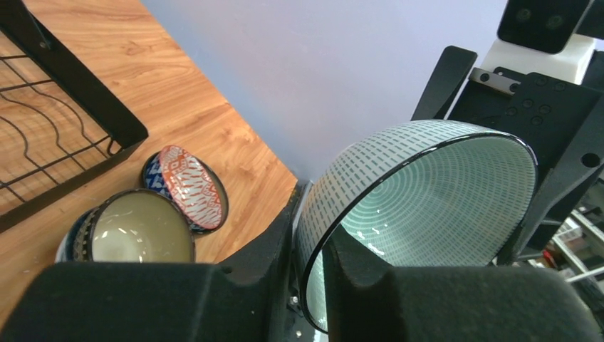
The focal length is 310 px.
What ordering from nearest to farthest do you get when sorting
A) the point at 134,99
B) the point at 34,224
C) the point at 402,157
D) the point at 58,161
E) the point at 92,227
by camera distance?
the point at 402,157 < the point at 92,227 < the point at 34,224 < the point at 58,161 < the point at 134,99

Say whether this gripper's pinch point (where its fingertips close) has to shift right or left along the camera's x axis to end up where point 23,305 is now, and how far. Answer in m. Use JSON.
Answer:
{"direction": "left", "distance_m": 0.029}

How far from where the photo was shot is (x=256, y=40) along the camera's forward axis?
723 millimetres

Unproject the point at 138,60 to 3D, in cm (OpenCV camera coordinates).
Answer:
(-31.3, -21.0, 56.4)

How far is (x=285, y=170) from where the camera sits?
0.787 metres

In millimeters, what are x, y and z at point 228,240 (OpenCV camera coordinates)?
(-126, 106, 491)

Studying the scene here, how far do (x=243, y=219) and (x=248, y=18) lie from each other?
46.8cm

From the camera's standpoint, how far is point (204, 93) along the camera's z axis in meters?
0.684

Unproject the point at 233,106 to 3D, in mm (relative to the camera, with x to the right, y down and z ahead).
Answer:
(-190, -175, 796)

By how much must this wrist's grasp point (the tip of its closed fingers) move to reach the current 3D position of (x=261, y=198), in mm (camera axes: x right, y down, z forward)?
(-94, 31, 481)

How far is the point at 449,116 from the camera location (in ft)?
0.758

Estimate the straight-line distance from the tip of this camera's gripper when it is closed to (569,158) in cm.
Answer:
14.4

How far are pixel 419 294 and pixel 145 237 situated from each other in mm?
339

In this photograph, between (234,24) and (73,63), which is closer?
(73,63)

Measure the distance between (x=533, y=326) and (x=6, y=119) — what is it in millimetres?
459

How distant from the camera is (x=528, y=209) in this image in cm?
14.2

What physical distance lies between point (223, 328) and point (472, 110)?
0.759 ft

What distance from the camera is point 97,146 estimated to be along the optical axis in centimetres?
38.4

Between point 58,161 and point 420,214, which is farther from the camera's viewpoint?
point 58,161

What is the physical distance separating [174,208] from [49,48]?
0.809 ft

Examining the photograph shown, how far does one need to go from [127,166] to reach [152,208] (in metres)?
0.150

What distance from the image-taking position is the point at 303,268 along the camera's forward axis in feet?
0.346

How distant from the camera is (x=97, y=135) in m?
0.390

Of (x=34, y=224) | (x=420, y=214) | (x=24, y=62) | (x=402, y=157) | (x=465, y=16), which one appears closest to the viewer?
(x=402, y=157)

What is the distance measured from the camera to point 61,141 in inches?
14.14

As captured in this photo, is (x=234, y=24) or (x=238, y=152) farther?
(x=234, y=24)

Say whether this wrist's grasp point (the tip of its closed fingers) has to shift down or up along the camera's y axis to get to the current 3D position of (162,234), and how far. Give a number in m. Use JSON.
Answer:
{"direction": "down", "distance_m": 0.045}
